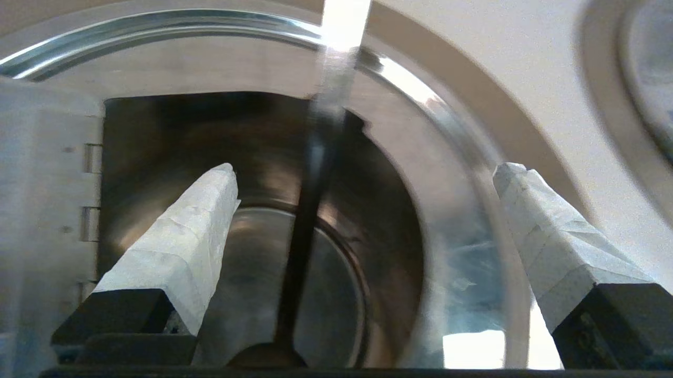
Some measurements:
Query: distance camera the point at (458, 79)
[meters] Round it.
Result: 0.20 m
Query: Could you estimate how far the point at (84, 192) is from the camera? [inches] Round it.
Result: 5 in
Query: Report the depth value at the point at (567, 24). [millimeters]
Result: 245 mm
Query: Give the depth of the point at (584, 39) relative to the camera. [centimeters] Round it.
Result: 24 cm
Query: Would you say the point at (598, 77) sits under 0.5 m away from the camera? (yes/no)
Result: Yes
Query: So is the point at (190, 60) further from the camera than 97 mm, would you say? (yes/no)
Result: Yes
